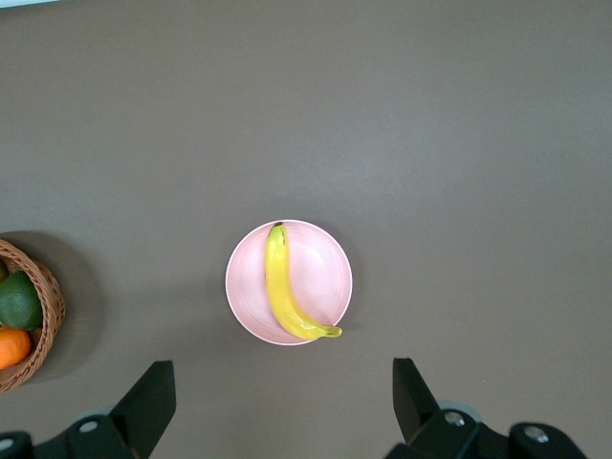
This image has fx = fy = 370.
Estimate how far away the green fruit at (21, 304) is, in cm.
54.5
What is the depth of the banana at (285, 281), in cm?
56.4
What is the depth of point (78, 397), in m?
0.611
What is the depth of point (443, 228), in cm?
59.4
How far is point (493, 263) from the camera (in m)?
0.595
